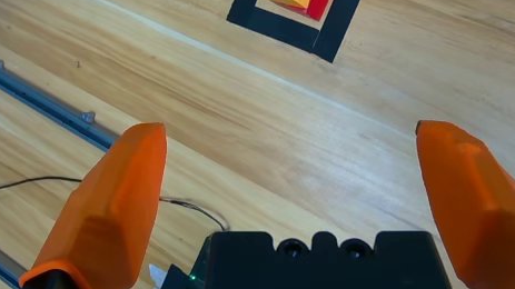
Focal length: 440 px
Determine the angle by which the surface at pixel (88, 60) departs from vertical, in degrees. 90
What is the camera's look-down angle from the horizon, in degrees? 67
